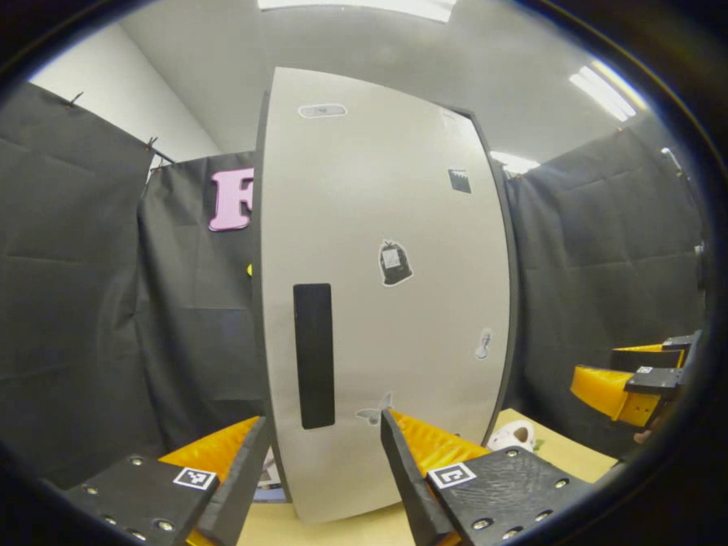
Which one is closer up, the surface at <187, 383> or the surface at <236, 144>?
The surface at <187, 383>
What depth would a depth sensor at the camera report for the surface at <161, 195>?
98.2 centimetres
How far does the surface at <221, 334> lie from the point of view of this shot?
92.0 centimetres
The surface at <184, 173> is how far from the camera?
102.2 centimetres
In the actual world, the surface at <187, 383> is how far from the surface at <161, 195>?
107.0 centimetres
